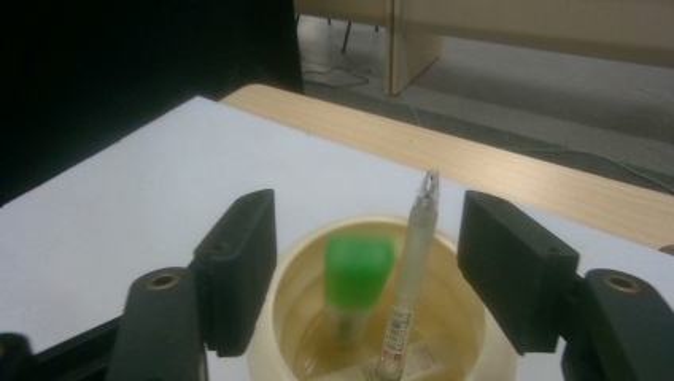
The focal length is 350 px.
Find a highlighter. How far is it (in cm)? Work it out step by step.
Location: (358, 254)
Opposite edges: (325, 291), (380, 291)
Apparent size = 380 - 325 = 55 px
Physical size ≈ 2.6 cm
Depth = focal length × physical size / apparent size = 350 × 2.6 / 55 = 16.5 cm
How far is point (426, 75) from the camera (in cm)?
202.1
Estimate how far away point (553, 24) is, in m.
1.285
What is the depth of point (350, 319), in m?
0.169
